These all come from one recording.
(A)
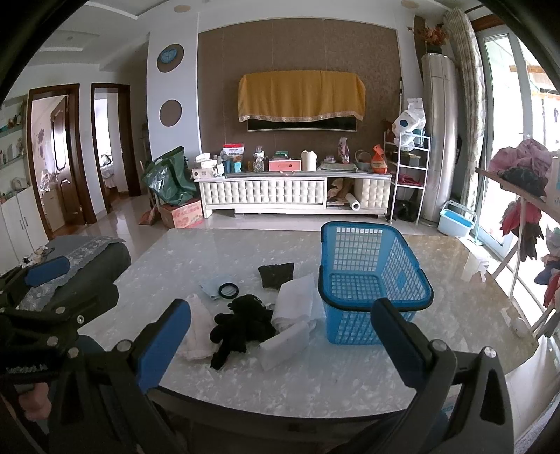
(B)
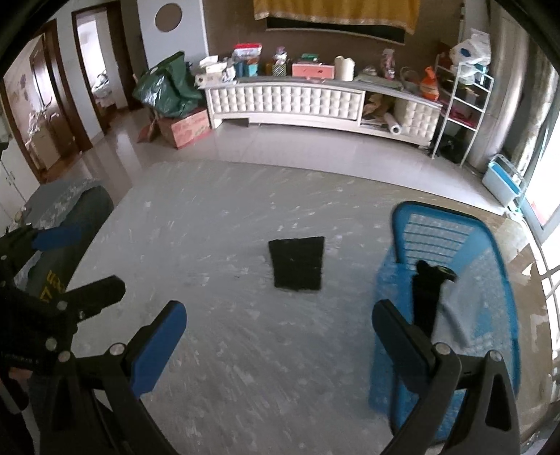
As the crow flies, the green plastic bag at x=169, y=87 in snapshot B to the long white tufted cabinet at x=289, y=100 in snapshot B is 82.2 centimetres.
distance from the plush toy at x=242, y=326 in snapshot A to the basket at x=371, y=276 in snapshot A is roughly 30.9 centimetres
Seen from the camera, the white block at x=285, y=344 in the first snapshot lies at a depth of 27.6 centimetres.
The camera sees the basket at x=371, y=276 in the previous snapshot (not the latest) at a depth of 45.5 centimetres.
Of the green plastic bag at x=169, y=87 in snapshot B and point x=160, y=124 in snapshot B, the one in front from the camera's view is the green plastic bag at x=169, y=87 in snapshot B.
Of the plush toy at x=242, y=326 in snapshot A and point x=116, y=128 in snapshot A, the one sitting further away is point x=116, y=128 in snapshot A.
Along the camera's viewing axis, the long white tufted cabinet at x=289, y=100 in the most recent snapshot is 129.3 centimetres out.
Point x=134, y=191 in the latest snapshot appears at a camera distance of 46.0 centimetres.
